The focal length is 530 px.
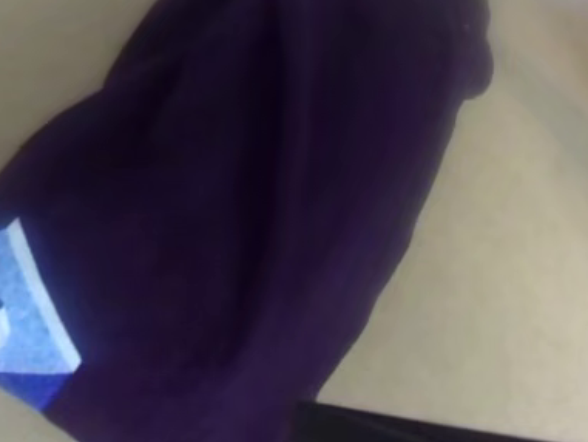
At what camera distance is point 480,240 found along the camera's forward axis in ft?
0.990

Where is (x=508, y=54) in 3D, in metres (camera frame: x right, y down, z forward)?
(0.196, -0.144, 0.427)

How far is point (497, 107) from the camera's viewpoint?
1.233 feet

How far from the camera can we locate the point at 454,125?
13.39 inches

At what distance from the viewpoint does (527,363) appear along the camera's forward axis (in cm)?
27.7

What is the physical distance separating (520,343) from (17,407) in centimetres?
25.9

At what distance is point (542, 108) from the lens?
1.339ft

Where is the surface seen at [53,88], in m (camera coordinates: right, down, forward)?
(-0.115, -0.069, 0.240)

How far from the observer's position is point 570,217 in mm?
355

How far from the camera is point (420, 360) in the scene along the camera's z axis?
248mm

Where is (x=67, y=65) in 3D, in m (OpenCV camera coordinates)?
(-0.112, -0.083, 0.250)

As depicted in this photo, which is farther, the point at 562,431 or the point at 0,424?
the point at 562,431

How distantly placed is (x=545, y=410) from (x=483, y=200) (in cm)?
12.8

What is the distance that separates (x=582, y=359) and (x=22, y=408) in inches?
12.52

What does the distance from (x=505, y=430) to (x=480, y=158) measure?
0.168 meters

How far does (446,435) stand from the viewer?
0.072 metres

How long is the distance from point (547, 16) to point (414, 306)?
1.462 ft

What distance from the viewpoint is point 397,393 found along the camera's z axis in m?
0.235
